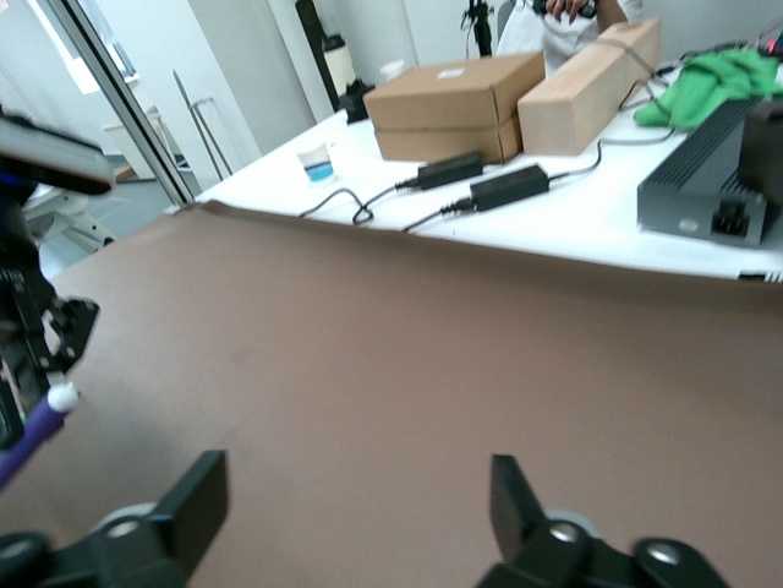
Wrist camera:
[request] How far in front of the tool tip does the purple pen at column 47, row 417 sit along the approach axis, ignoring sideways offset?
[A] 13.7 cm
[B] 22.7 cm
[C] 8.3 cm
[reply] A
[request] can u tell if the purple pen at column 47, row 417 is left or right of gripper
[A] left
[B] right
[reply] A
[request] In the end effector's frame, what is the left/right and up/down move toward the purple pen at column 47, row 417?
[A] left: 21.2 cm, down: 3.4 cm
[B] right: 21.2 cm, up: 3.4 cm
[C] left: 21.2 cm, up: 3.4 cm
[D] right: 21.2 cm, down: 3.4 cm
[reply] A
